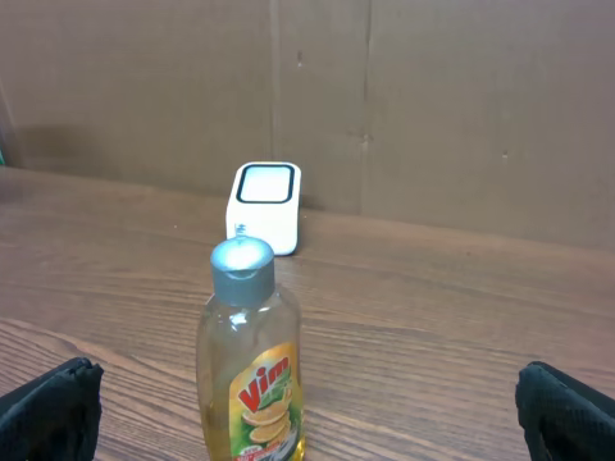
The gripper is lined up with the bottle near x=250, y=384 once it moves 3.7 cm left and 9.5 cm down.
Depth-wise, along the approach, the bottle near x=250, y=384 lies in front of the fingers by 9.3 cm.
